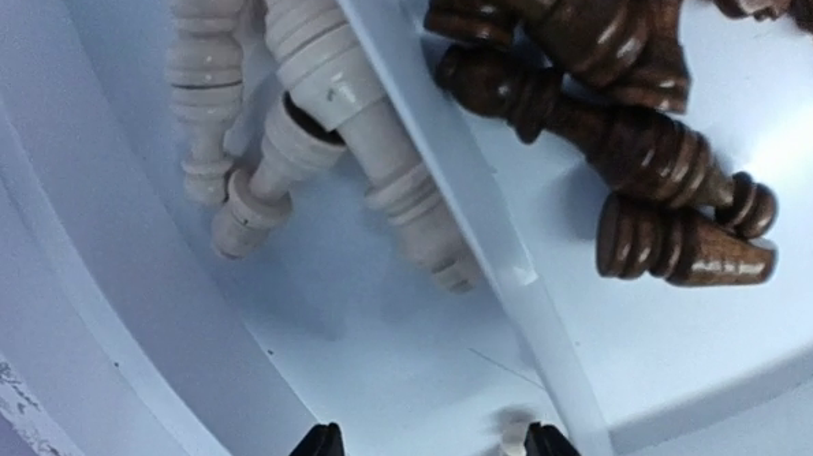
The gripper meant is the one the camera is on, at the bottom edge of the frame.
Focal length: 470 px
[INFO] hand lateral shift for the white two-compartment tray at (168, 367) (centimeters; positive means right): -6.1
